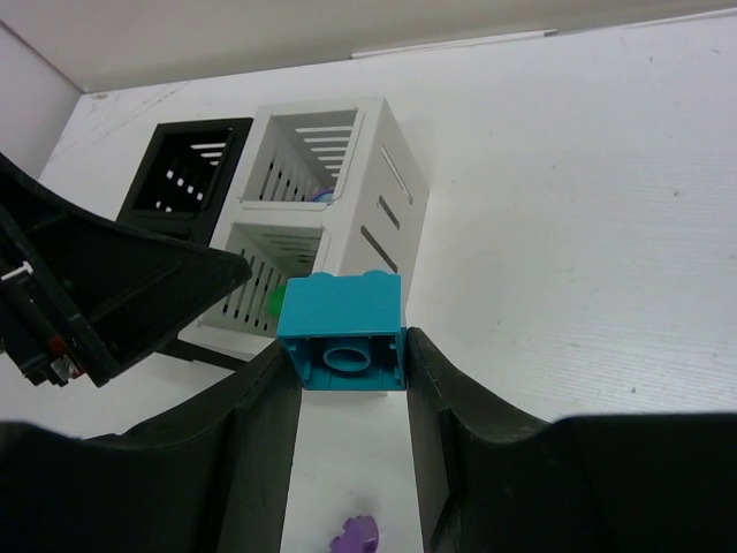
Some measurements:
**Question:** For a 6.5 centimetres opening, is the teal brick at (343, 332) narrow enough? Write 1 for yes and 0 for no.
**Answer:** 1

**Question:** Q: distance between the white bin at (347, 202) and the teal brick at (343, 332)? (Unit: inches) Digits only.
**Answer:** 7.2

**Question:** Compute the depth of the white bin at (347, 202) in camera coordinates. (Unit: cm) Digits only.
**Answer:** 29.0

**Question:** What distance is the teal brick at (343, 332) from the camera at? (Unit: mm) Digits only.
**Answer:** 119

